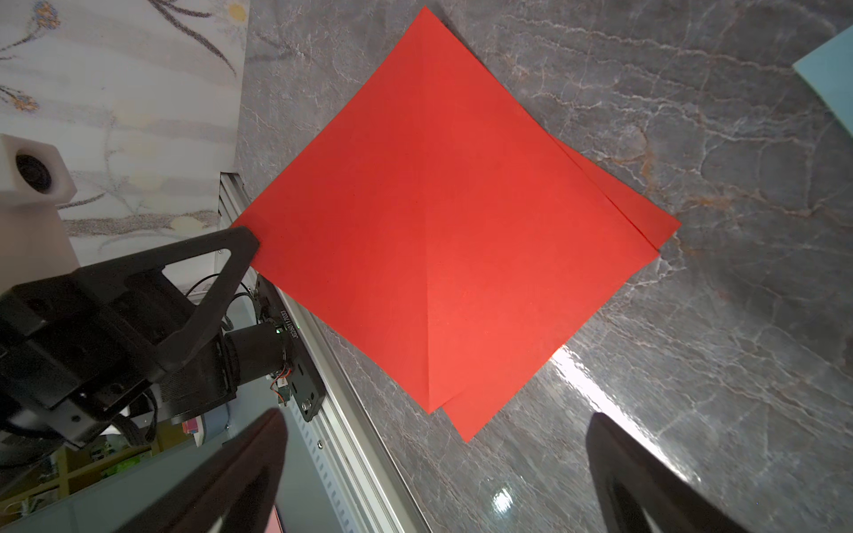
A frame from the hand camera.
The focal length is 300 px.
Q1. What horizontal-and-vertical displacement aligns the gripper with the red paper @ x=445, y=237?
A1. 0.3 inches to the right / 0.3 inches up.

Q2. Would the gripper still be short of the red paper @ x=445, y=237 after advancing 6.4 inches in the direction it points?
(A) No
(B) Yes
A2. A

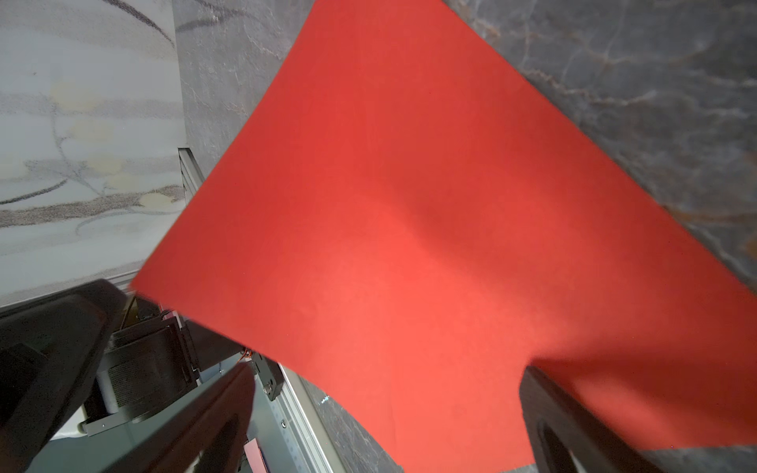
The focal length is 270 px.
Q3. What horizontal-and-vertical displacement aligns the gripper with the red paper @ x=411, y=237?
(A) 0.4 inches to the right / 1.3 inches up
(B) 0.4 inches to the right / 1.3 inches down
A3. A

Q4. Would the gripper still be short of the red paper @ x=411, y=237 after advancing 2.1 inches in the direction it points?
(A) Yes
(B) No
A4. B

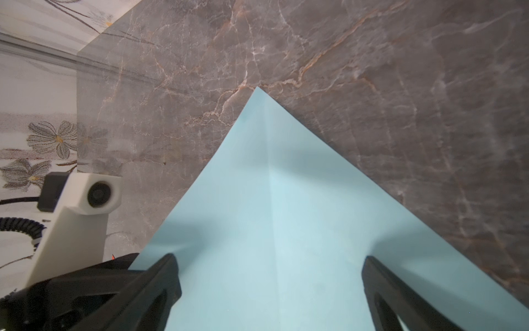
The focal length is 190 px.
Q5. Would the gripper still be short of the light blue paper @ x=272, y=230 after advancing 2 inches in the direction it points?
(A) Yes
(B) No
A5. B

